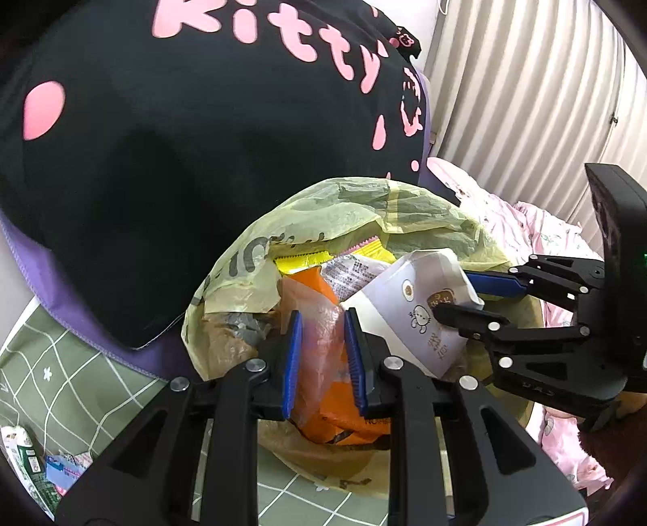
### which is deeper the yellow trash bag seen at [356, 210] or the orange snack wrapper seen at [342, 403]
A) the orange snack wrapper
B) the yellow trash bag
B

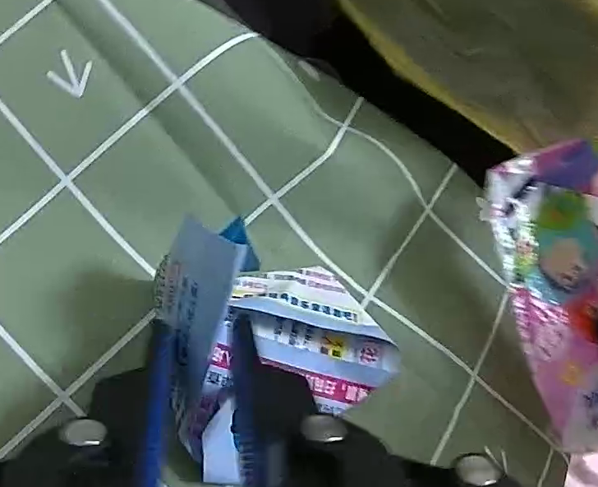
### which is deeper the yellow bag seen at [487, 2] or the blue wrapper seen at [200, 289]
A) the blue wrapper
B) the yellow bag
B

